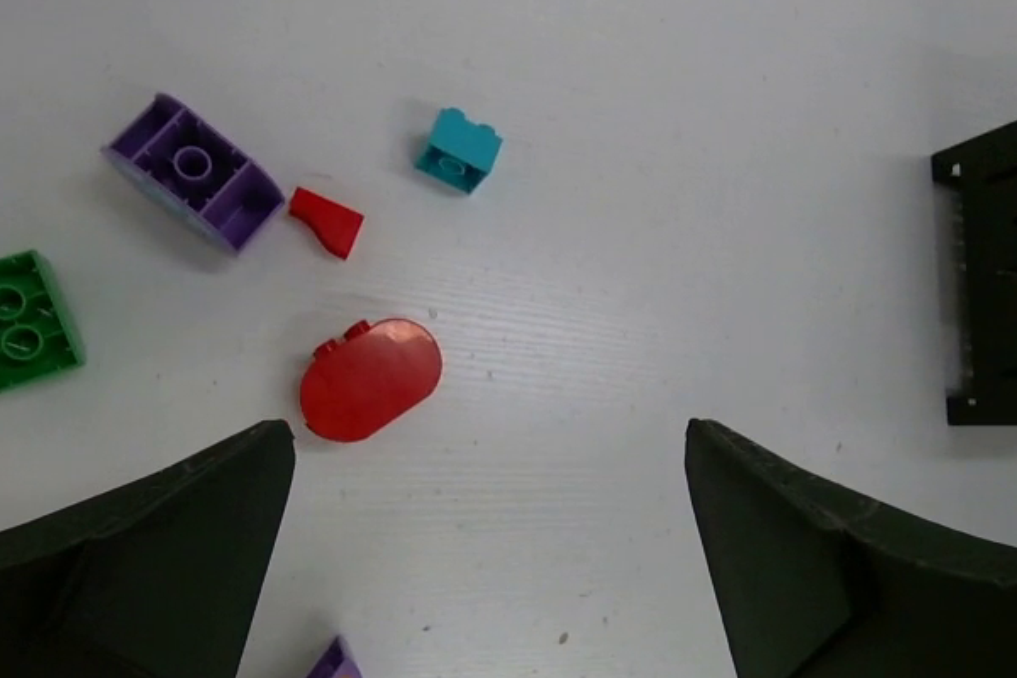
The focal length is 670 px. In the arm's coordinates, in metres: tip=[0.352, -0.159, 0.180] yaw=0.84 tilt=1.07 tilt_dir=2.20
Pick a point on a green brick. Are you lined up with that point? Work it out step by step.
Green brick: at (17, 321)
Going straight down, the gripper lands at: (369, 446)
Offset right in the image ≈ -0.136 m
Offset up in the image ≈ 0.046 m
Image right, in the arm's axes = (cos(yaw), sin(yaw)) = (cos(0.84), sin(0.84)) = (0.667, 0.745)
Image up, in the arm's axes = (-sin(yaw), cos(yaw)) = (-0.745, 0.667)
Move = offset right × image right + offset up × image up = -0.136 × (0.667, 0.745) + 0.046 × (-0.745, 0.667) = (-0.125, -0.071) m
Target = tip + move = (0.352, -0.159) + (-0.125, -0.071) = (0.227, -0.230) m
Length of the move = √((-0.125)² + (-0.071)²) = 0.144 m
Lined up (within 0.02 m)? 0.144 ≥ 0.02, so no
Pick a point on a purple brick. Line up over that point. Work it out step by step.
Purple brick: at (192, 172)
Going straight down, the gripper lands at: (369, 446)
Offset right in the image ≈ -0.078 m
Offset up in the image ≈ 0.108 m
Image right, in the arm's axes = (cos(yaw), sin(yaw)) = (cos(0.84), sin(0.84)) = (0.667, 0.745)
Image up, in the arm's axes = (-sin(yaw), cos(yaw)) = (-0.745, 0.667)
Move = offset right × image right + offset up × image up = -0.078 × (0.667, 0.745) + 0.108 × (-0.745, 0.667) = (-0.132, 0.014) m
Target = tip + move = (0.352, -0.159) + (-0.132, 0.014) = (0.220, -0.145) m
Length of the move = √((-0.132)² + 0.014²) = 0.133 m
Lined up already (within 0.02 m)? 0.133 ≥ 0.02, so no
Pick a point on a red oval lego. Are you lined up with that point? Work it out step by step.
Red oval lego: at (372, 380)
Going straight down, the gripper lands at: (369, 446)
Offset right in the image ≈ -0.004 m
Offset up in the image ≈ 0.027 m
Image right, in the arm's axes = (cos(yaw), sin(yaw)) = (cos(0.84), sin(0.84)) = (0.667, 0.745)
Image up, in the arm's axes = (-sin(yaw), cos(yaw)) = (-0.745, 0.667)
Move = offset right × image right + offset up × image up = -0.004 × (0.667, 0.745) + 0.027 × (-0.745, 0.667) = (-0.023, 0.015) m
Target = tip + move = (0.352, -0.159) + (-0.023, 0.015) = (0.329, -0.144) m
Length of the move = √((-0.023)² + 0.015²) = 0.027 m
Lined up (within 0.02 m)? 0.027 ≥ 0.02, so no
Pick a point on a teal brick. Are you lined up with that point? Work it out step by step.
Teal brick: at (458, 148)
Going straight down, the gripper lands at: (369, 446)
Offset right in the image ≈ 0.032 m
Offset up in the image ≈ 0.134 m
Image right, in the arm's axes = (cos(yaw), sin(yaw)) = (cos(0.84), sin(0.84)) = (0.667, 0.745)
Image up, in the arm's axes = (-sin(yaw), cos(yaw)) = (-0.745, 0.667)
Move = offset right × image right + offset up × image up = 0.032 × (0.667, 0.745) + 0.134 × (-0.745, 0.667) = (-0.078, 0.113) m
Target = tip + move = (0.352, -0.159) + (-0.078, 0.113) = (0.274, -0.046) m
Length of the move = √((-0.078)² + 0.113²) = 0.137 m
Lined up (within 0.02 m)? 0.137 ≥ 0.02, so no
